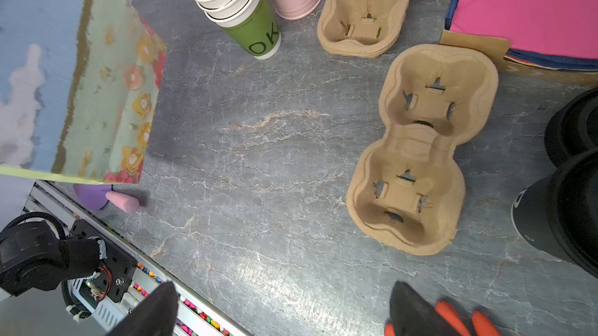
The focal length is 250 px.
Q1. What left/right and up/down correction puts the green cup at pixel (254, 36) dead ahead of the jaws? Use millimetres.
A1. 37 millimeters left / 64 millimeters up

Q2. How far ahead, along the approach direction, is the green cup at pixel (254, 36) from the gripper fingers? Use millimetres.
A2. 345 millimeters

